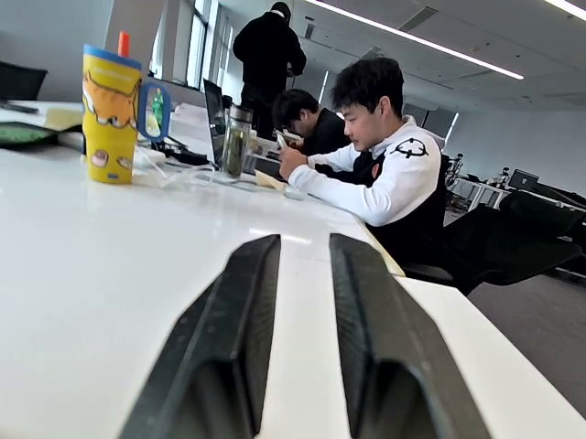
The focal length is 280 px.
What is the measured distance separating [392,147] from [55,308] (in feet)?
2.814

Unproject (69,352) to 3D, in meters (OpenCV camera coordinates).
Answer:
(-0.155, 0.081, 0.187)

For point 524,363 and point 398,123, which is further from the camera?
point 398,123

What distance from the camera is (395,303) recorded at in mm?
63

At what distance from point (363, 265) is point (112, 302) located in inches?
9.83

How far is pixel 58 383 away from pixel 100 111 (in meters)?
0.442

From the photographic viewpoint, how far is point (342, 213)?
746mm

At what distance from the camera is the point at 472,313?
389 mm

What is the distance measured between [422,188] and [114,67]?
0.728 meters

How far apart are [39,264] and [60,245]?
0.042 m

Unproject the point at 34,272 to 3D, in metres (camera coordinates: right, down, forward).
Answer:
(-0.237, 0.036, 0.249)

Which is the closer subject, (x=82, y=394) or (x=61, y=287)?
(x=82, y=394)

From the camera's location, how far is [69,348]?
7.44 inches

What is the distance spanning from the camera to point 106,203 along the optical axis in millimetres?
421

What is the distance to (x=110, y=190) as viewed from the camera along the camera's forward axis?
1.541ft

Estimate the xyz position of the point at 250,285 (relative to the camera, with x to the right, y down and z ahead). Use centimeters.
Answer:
(-1.1, 1.3, 6.6)

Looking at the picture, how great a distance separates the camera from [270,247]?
0.273 feet

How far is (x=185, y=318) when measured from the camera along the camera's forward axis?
0.204ft

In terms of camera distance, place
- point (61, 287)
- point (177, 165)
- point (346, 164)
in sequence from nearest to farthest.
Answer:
point (61, 287) → point (177, 165) → point (346, 164)

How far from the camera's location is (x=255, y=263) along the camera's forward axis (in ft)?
0.240

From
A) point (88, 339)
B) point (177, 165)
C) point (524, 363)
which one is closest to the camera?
point (88, 339)

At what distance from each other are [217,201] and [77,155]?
338 mm

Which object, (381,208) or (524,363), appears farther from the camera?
(381,208)
